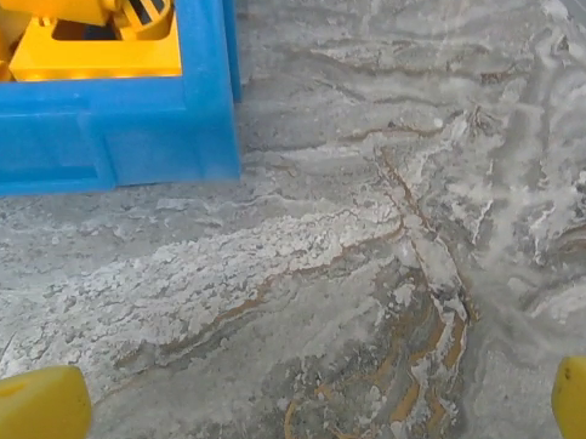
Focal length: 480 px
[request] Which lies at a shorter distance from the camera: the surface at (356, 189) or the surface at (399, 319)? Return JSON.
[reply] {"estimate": "surface at (399, 319)"}
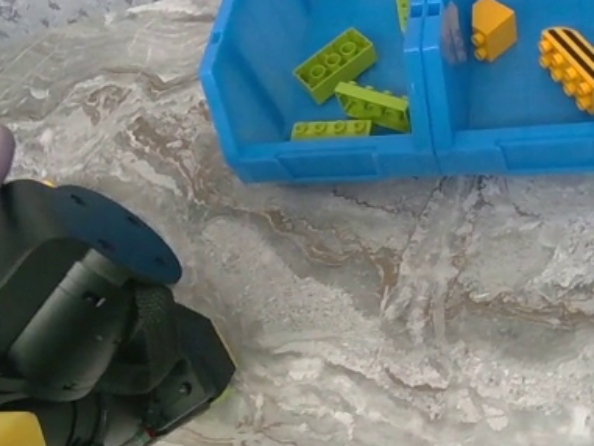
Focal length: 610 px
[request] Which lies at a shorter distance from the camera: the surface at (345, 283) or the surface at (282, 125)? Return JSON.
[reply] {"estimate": "surface at (345, 283)"}
